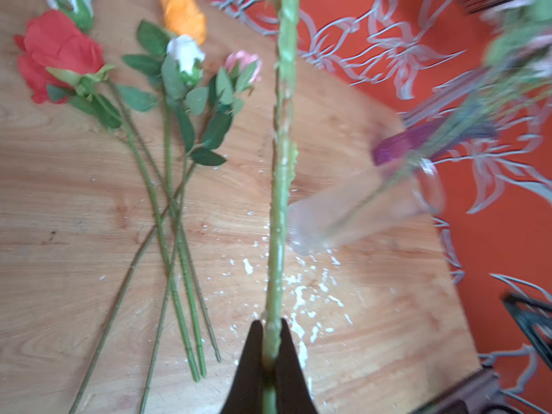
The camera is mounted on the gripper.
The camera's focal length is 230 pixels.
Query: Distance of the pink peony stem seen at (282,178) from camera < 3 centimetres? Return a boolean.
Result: false
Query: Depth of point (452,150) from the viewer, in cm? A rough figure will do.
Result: 76 centimetres
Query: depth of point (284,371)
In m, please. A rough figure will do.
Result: 0.07 metres
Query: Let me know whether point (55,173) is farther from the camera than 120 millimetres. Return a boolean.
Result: true
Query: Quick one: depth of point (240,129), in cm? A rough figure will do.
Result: 39 centimetres
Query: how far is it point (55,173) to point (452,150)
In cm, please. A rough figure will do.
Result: 96 centimetres
